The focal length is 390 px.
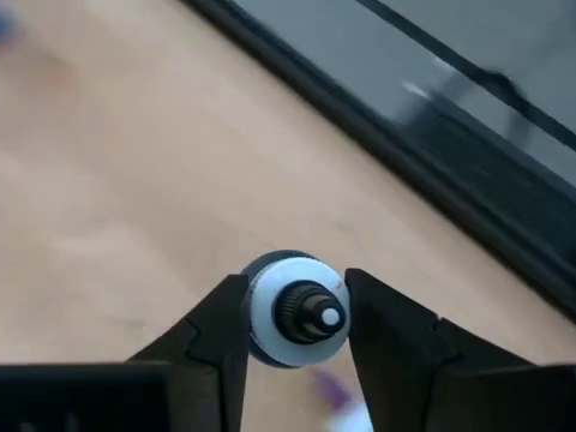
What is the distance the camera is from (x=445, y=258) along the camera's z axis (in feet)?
0.854

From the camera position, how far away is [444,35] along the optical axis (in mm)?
349

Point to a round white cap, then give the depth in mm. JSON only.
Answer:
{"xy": [295, 310], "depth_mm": 87}

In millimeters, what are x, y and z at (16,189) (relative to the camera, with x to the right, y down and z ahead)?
(-185, -18, 249)

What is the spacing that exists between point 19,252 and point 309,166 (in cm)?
19.9

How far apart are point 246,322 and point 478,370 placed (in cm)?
4.4

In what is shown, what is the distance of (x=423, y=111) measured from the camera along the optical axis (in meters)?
0.310

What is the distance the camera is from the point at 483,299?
0.251 m

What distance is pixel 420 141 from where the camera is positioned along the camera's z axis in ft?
0.947

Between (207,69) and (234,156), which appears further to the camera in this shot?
(207,69)

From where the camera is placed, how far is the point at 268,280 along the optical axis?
0.094m

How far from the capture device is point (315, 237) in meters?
0.257

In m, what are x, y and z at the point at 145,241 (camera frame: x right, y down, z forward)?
(-0.092, 0.017, 0.244)

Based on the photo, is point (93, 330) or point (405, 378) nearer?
point (405, 378)

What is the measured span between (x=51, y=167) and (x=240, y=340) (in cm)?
24.9

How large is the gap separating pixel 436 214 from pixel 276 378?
152 mm

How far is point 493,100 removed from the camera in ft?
1.061

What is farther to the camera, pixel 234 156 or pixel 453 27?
pixel 453 27
